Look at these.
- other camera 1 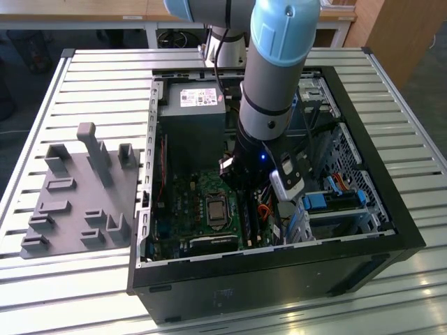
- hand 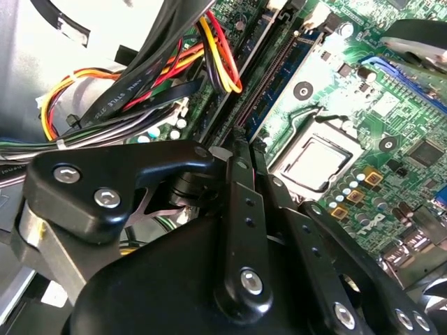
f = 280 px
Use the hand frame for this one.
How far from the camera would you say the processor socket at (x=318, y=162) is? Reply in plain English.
Depth: 19 centimeters.

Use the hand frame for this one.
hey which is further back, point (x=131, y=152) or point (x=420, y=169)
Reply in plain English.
That would be point (x=420, y=169).

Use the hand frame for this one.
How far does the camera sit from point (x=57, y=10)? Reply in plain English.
About 10 centimeters.

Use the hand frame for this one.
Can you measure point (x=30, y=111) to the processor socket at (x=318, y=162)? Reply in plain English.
approx 20 centimeters

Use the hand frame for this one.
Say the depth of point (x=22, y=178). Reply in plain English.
Depth: 12 centimeters.

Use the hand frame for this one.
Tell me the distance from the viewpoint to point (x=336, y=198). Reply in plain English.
Depth: 21 centimeters.

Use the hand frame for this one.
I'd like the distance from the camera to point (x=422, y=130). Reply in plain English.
Estimated at 18 centimeters.

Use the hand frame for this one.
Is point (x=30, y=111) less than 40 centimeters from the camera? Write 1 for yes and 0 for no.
1

